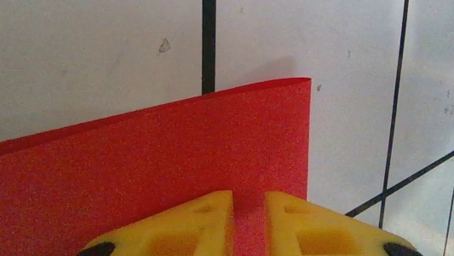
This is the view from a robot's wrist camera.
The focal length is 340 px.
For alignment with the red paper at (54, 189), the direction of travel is left.
